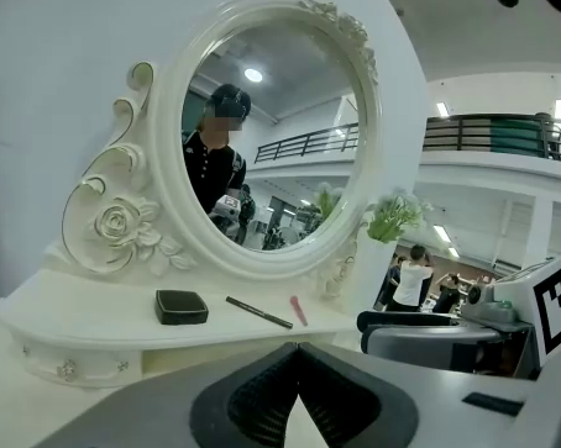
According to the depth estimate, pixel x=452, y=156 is 1890 millimeters from the camera.
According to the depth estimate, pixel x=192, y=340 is 187 millimeters from the camera.
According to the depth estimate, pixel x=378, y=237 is 438 millimeters from the camera.
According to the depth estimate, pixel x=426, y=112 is 775 millimeters from the camera.
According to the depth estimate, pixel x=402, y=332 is 90 millimeters from the camera.
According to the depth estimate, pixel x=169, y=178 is 247 millimeters from the camera.
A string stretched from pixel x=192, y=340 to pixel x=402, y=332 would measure 220 millimeters.
